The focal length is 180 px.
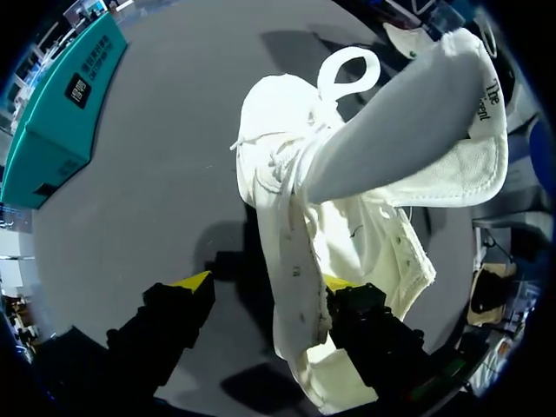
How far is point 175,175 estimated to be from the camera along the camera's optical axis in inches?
6.81

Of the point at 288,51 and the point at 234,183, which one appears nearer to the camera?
the point at 234,183

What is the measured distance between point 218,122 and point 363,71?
244mm

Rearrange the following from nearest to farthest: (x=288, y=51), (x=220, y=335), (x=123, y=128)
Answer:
(x=220, y=335) < (x=123, y=128) < (x=288, y=51)

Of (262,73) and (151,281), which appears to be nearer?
(151,281)

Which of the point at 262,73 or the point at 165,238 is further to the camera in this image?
the point at 262,73

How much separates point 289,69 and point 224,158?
160mm

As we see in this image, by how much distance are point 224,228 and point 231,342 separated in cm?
12.5

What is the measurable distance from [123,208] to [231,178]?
13.8cm

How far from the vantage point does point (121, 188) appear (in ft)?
0.55

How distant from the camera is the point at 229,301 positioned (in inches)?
6.31

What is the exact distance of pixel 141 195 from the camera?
0.17 meters

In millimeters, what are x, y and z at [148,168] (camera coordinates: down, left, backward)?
(-45, 142, -172)

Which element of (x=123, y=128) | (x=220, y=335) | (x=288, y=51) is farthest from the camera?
(x=288, y=51)

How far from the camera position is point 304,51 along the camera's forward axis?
20.8cm

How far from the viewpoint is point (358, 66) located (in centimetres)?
21.1

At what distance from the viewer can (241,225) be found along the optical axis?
0.559 ft

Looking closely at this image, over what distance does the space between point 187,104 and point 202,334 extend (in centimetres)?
26.8

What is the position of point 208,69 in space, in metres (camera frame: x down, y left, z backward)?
(-0.197, 0.091, -0.194)

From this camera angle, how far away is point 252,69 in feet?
0.64

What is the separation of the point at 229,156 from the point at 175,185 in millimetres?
64

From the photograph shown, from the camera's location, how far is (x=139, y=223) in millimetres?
164

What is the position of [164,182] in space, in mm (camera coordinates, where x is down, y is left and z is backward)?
(-27, 115, -171)
